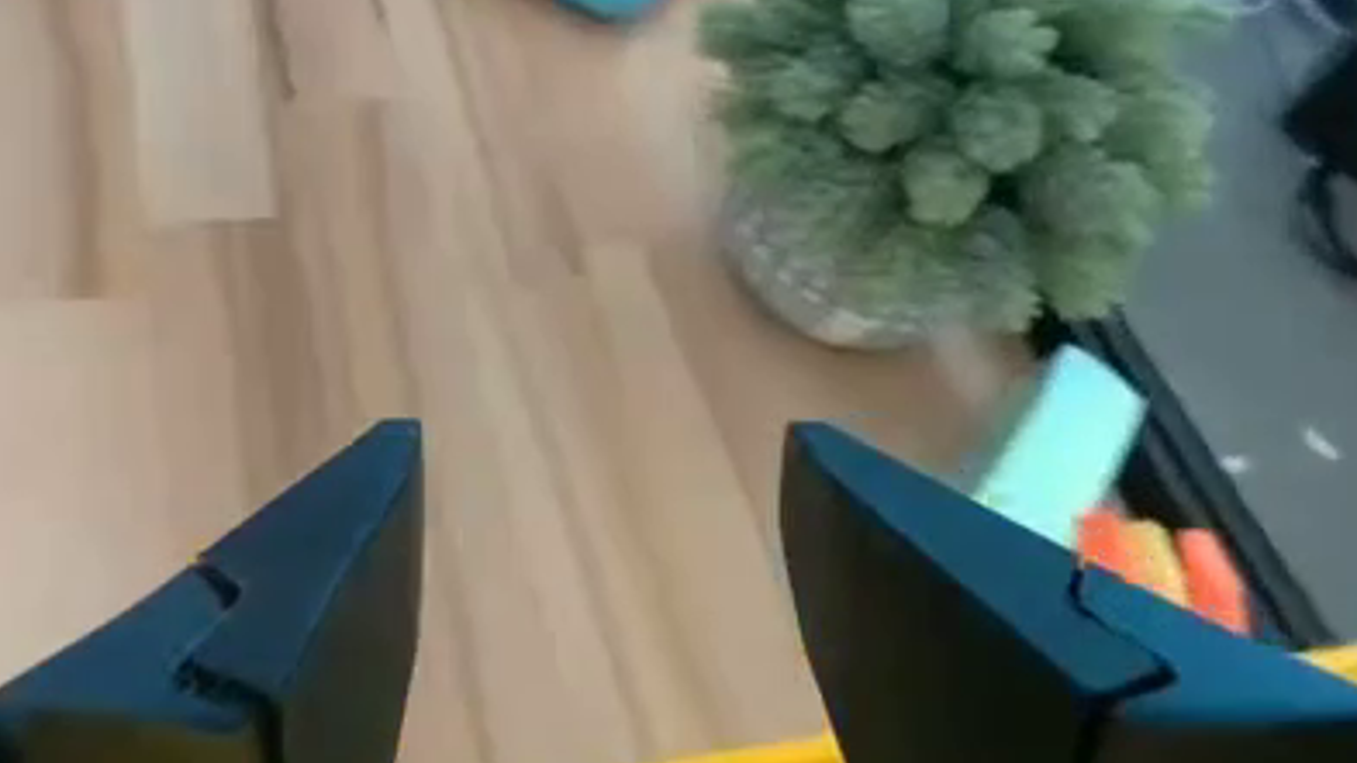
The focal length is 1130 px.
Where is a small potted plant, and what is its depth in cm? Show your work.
Location: (968, 94)
Opposite edges: (722, 127), (1186, 58)
Span in pixels = √((1186 - 722)² + (127 - 58)²) = 469 px
True span ≈ 12.1 cm
Distance = focal length × true span / span in pixels = 1130 × 12.1 / 469 = 29.2 cm
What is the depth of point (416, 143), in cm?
38.8
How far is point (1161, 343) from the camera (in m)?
1.592
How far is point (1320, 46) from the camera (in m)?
2.177
